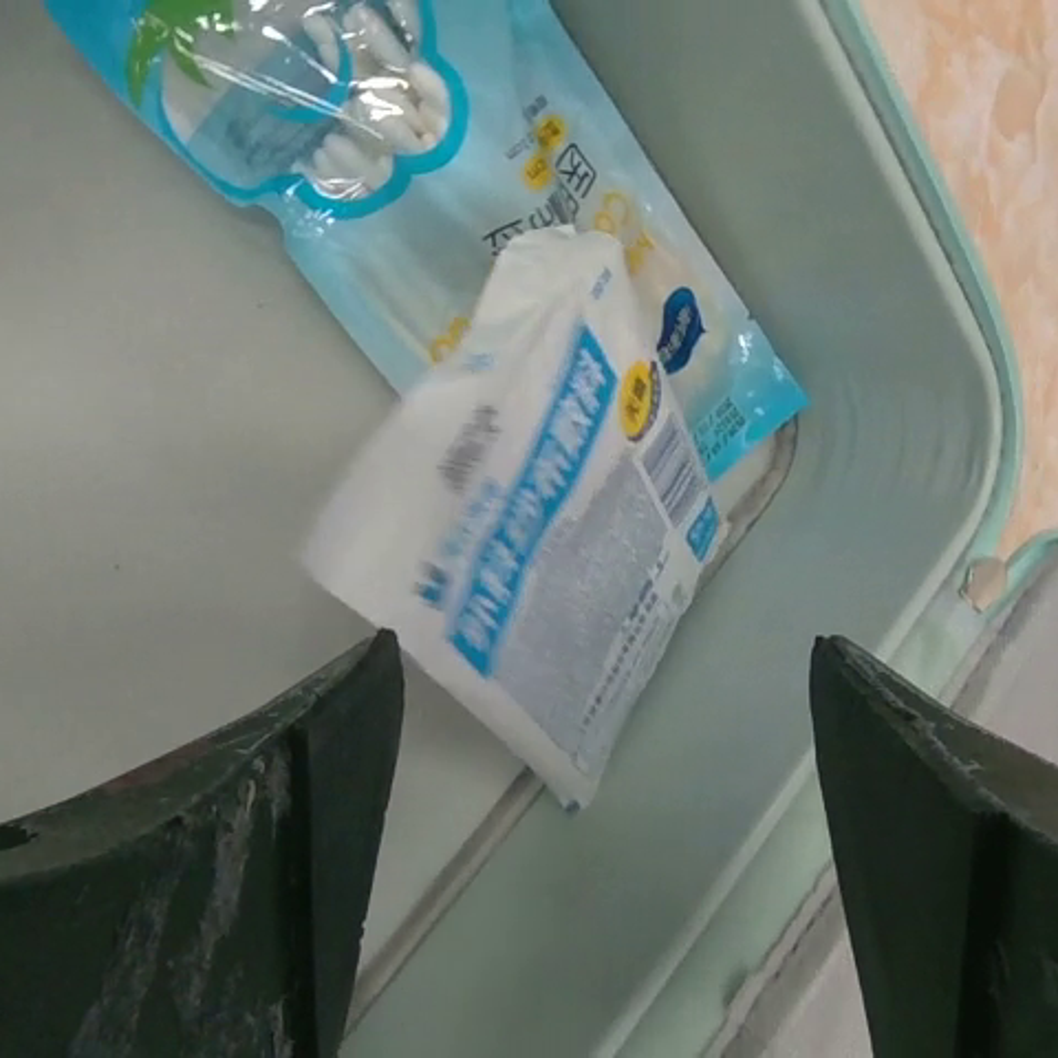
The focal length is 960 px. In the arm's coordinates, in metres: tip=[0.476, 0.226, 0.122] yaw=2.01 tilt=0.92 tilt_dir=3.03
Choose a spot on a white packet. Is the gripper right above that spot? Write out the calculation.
White packet: pixel (545, 530)
Spot straight below the gripper: (462, 610)
Offset right in the image ≈ 0.022 m
Offset up in the image ≈ 0.015 m
Image right, in the arm's axes = (cos(yaw), sin(yaw)) = (cos(2.01), sin(2.01)) = (-0.425, 0.905)
Image up, in the arm's axes = (-sin(yaw), cos(yaw)) = (-0.905, -0.425)
Move = offset right × image right + offset up × image up = 0.022 × (-0.425, 0.905) + 0.015 × (-0.905, -0.425) = (-0.023, 0.014) m
New position = tip + move = (0.476, 0.226) + (-0.023, 0.014) = (0.453, 0.240) m
Distance to move = √((-0.023)² + 0.014²) = 0.027 m
Lined up (within 0.02 m)? 0.027 ≥ 0.02, so no
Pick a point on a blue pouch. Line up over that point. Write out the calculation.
Blue pouch: pixel (424, 155)
Spot straight below the gripper: (462, 610)
Offset right in the image ≈ 0.000 m
Offset up in the image ≈ 0.090 m
Image right, in the arm's axes = (cos(yaw), sin(yaw)) = (cos(2.01), sin(2.01)) = (-0.425, 0.905)
Image up, in the arm's axes = (-sin(yaw), cos(yaw)) = (-0.905, -0.425)
Move = offset right × image right + offset up × image up = 0.000 × (-0.425, 0.905) + 0.090 × (-0.905, -0.425) = (-0.081, -0.038) m
New position = tip + move = (0.476, 0.226) + (-0.081, -0.038) = (0.395, 0.188) m
Distance to move = √((-0.081)² + (-0.038)²) = 0.089 m
Lined up before the move (within 0.02 m)? 0.089 ≥ 0.02, so no
